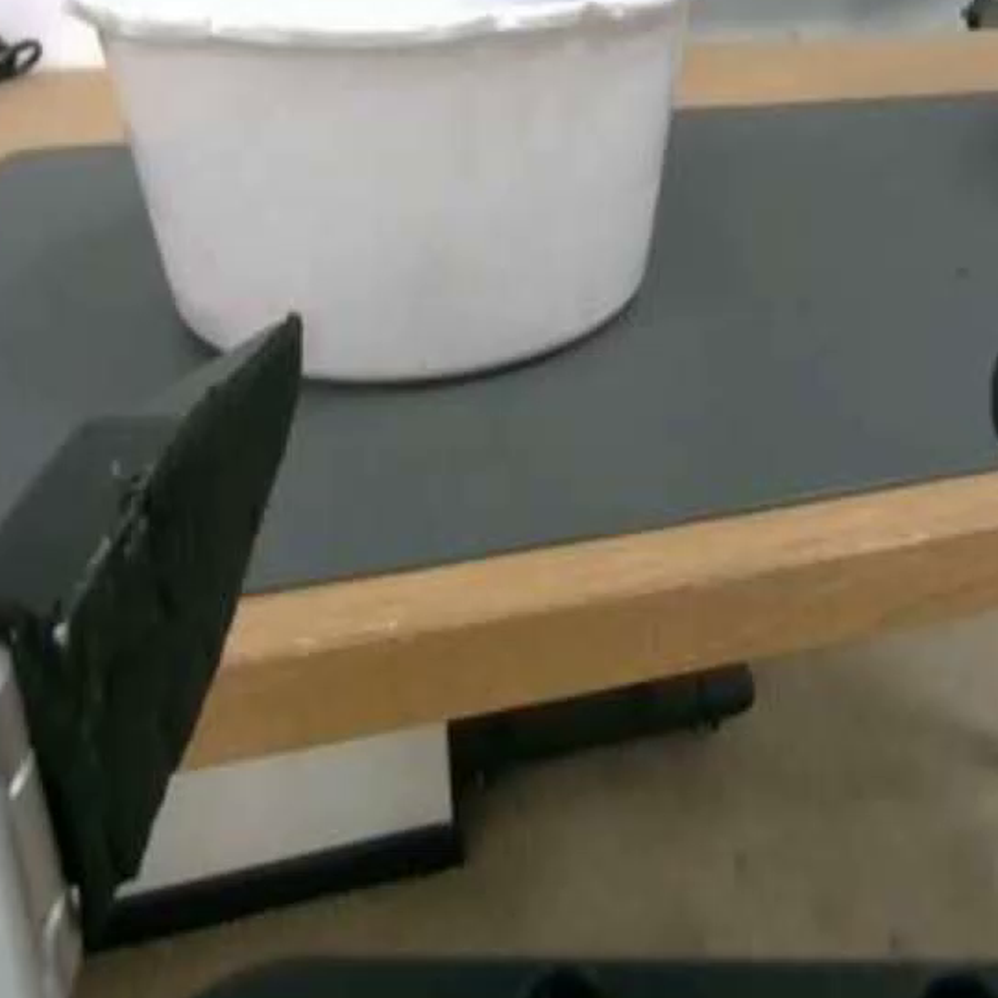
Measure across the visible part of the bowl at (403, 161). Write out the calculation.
Real span ≈ 18.8 cm
Edges: (133, 161), (664, 161)
Span in pixels = 664 - 133 = 531 px
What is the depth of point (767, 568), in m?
0.253
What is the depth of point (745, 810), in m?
1.185
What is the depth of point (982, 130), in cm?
59.9
